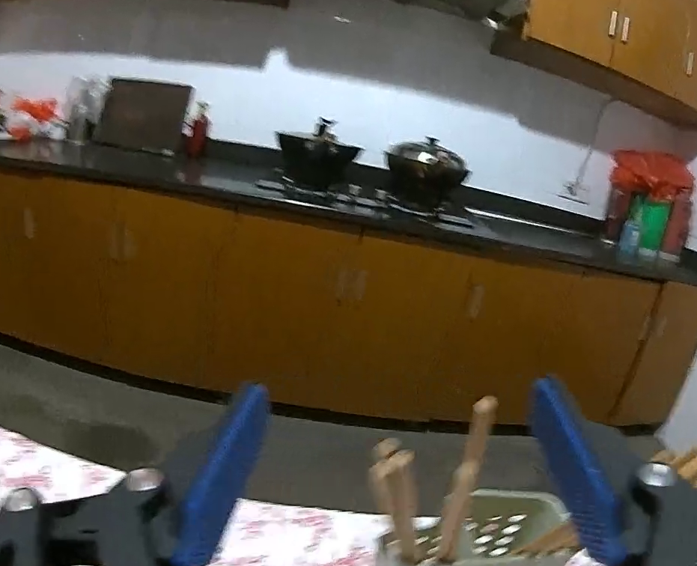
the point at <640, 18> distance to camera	1.34 m
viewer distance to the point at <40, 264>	1.38 m
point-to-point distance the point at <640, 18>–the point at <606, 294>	1.13 m
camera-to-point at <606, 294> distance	1.48 m
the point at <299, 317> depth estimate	1.47 m
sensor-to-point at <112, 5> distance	1.61 m
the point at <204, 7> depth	1.65 m
